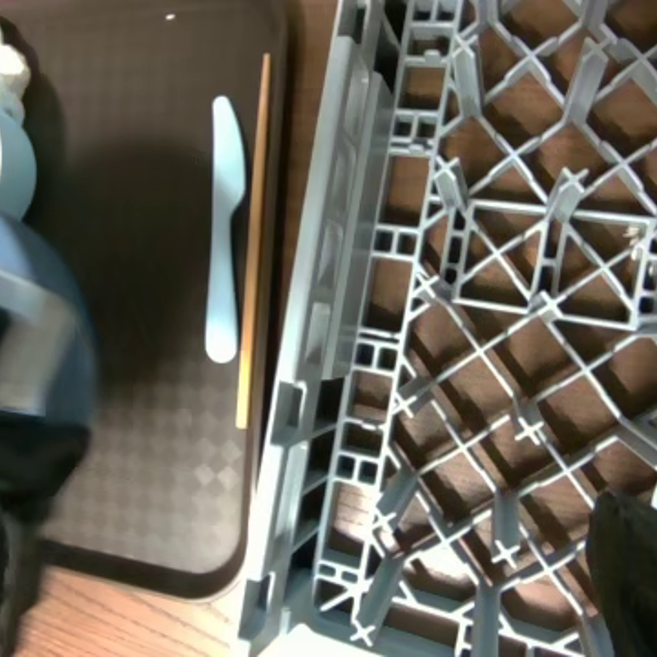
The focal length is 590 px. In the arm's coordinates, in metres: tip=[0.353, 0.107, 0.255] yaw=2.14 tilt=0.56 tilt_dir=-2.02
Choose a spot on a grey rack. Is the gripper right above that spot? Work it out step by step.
Grey rack: at (331, 584)
Spot straight below the gripper: (445, 404)
Error right in the image ≈ -0.067 m
Error up in the image ≈ -0.110 m
Image right, in the arm's axes = (cos(yaw), sin(yaw)) = (cos(2.14), sin(2.14)) = (-0.539, 0.842)
Image up, in the arm's axes = (-sin(yaw), cos(yaw)) = (-0.842, -0.539)
Move = error right * image right + error up * image up = -0.067 * (-0.539, 0.842) + (-0.110) * (-0.842, -0.539) = (0.129, 0.003) m
Target = tip + move = (0.353, 0.107) + (0.129, 0.003) = (0.482, 0.110) m
Length of the move = sqrt(0.129^2 + 0.003^2) = 0.129 m
Lined up (within 0.02 m)? 0.129 >= 0.02, so no
